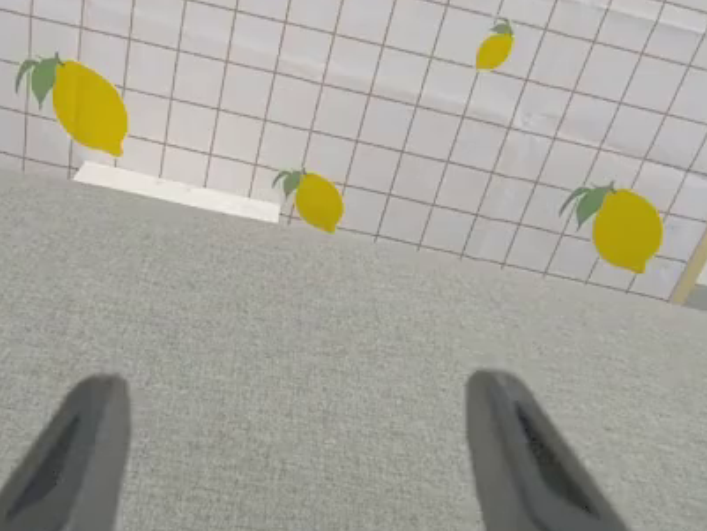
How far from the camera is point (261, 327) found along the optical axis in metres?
0.329

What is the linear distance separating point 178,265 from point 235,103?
1.836 ft

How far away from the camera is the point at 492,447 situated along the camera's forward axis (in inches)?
4.02

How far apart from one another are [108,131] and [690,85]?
0.585 m

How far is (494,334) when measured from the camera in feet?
1.218

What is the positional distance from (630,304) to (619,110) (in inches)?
19.92

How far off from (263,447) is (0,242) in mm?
156

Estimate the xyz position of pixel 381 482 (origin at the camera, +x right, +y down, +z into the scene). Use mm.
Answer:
(9, 68, 268)

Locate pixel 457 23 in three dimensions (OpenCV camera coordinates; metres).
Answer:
(0.096, -0.230, 0.861)

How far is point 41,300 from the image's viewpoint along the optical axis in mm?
313

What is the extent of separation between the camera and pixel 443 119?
2.969ft

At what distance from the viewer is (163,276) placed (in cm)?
34.7

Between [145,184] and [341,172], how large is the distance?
0.207 metres

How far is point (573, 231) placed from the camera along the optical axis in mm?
968

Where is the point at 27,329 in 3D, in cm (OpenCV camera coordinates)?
(-11.6, 2.2, 29.4)

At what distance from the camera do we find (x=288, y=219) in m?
0.949

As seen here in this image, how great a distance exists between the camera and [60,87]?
87.7 centimetres
